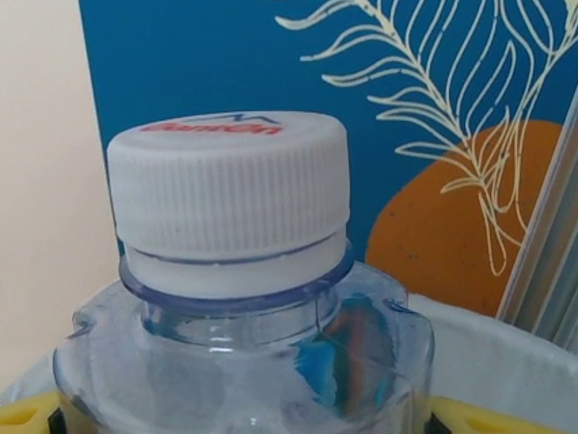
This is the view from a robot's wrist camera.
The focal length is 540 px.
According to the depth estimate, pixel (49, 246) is 28 centimeters from the camera.
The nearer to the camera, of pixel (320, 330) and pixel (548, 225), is pixel (320, 330).
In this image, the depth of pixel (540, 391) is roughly 21 centimeters.
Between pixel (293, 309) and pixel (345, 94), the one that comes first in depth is pixel (293, 309).
